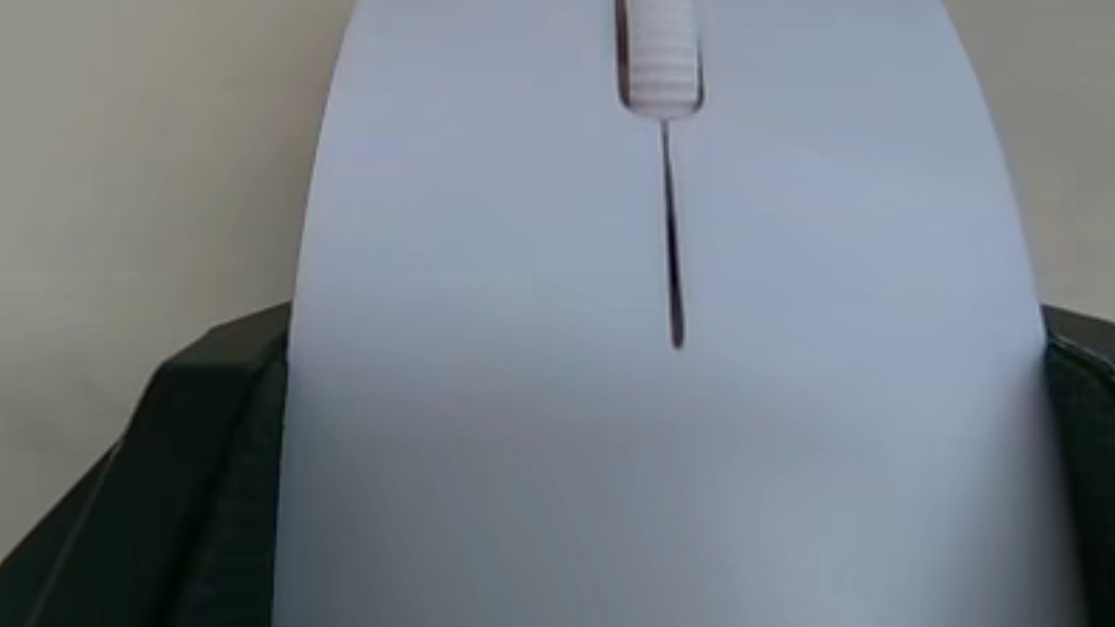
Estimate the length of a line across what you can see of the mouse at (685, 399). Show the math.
Physical span ≈ 5.5 cm
Endpoints: (289, 399), (1045, 399)
Apparent span = 1045 − 289 = 756 px
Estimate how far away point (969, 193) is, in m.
0.089
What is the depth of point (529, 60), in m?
0.095
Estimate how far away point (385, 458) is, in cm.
7.8
